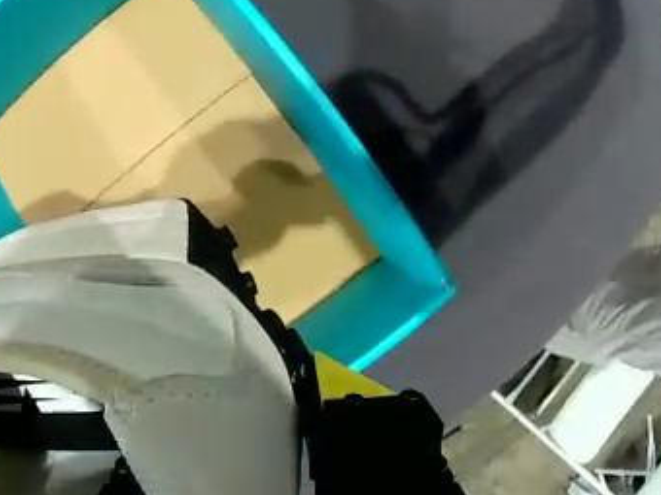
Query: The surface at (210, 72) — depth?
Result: About 34.1 centimetres
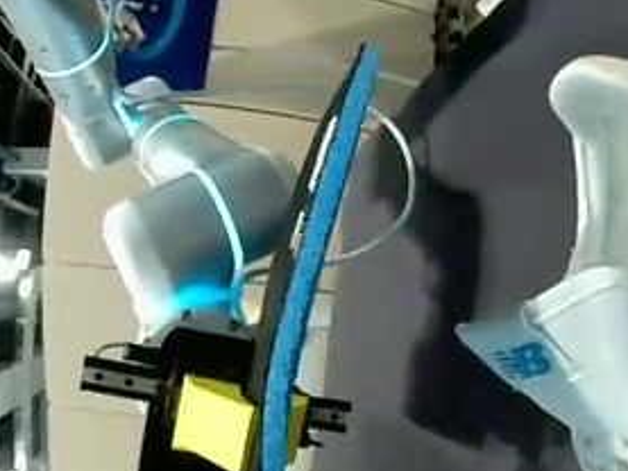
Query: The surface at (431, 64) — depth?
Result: About 243.4 centimetres
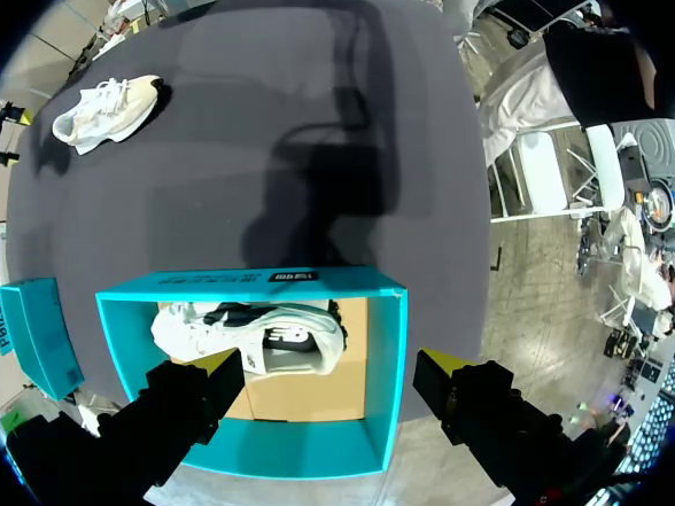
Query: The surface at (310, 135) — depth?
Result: About 33.5 centimetres
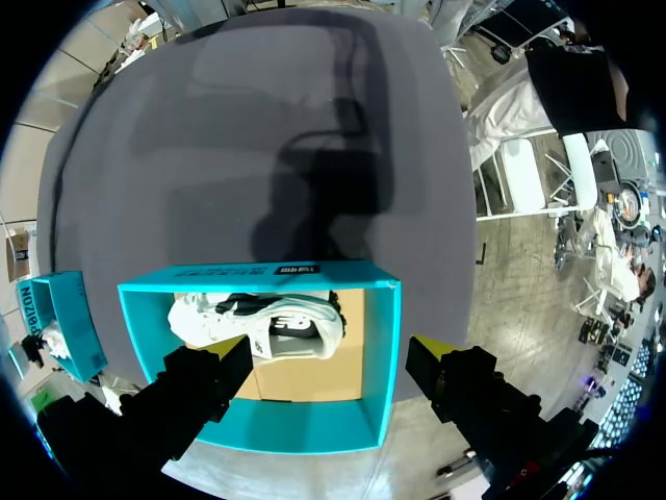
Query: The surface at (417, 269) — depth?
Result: About 37.0 centimetres
